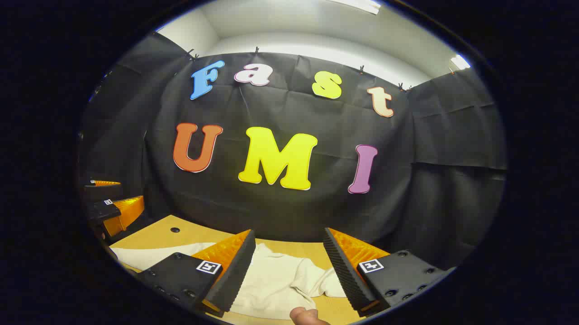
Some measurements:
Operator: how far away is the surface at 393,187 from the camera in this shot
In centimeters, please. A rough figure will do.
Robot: That's 75 centimeters.
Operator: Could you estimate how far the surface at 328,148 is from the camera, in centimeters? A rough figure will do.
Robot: Approximately 71 centimeters.
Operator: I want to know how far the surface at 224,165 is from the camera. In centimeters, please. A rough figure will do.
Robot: Roughly 67 centimeters from the viewpoint.
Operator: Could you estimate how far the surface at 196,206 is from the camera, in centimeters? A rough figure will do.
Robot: Approximately 66 centimeters.
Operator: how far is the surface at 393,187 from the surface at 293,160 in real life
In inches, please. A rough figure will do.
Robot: roughly 26 inches
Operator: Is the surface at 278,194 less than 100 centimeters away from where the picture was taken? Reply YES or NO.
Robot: YES
